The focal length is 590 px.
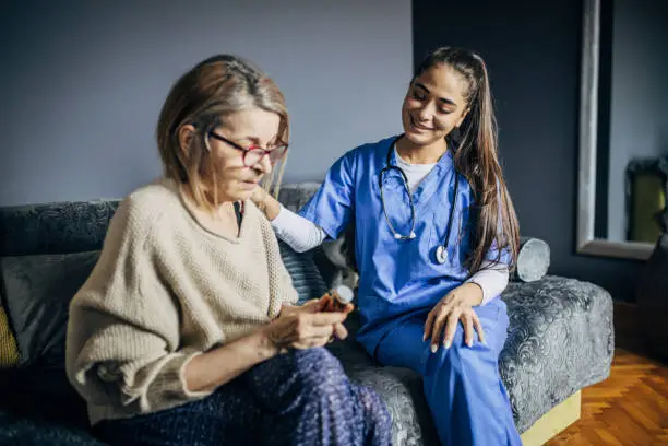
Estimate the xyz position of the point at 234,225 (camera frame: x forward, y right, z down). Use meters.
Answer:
(1.19, -0.20, 0.01)

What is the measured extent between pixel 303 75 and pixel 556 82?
4.46ft

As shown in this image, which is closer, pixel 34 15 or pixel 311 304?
pixel 311 304

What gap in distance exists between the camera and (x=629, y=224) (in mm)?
2820

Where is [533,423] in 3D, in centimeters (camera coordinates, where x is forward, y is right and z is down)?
(155, 52, 52)

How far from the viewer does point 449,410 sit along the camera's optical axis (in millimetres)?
1295

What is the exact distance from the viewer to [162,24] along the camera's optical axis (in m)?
2.03

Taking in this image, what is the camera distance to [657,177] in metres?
2.77

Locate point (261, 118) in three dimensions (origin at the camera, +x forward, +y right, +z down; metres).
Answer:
(1.08, -0.13, -0.19)

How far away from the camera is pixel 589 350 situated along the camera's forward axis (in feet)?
5.93

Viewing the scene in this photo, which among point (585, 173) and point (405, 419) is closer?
point (405, 419)

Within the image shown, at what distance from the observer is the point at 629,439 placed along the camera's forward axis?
180cm

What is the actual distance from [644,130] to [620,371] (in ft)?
3.80

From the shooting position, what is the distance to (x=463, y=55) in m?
1.52

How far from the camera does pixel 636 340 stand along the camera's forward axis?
102 inches

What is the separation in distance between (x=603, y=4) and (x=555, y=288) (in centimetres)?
162

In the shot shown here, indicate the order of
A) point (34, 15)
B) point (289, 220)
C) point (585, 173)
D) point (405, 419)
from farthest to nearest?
point (585, 173) > point (34, 15) > point (289, 220) > point (405, 419)

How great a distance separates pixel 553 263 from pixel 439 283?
1776mm

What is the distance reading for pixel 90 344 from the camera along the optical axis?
3.10 feet

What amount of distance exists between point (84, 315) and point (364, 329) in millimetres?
788

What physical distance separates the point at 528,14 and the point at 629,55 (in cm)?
56

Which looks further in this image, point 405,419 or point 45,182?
point 45,182

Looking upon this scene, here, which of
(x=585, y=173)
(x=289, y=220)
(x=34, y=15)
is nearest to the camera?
(x=289, y=220)
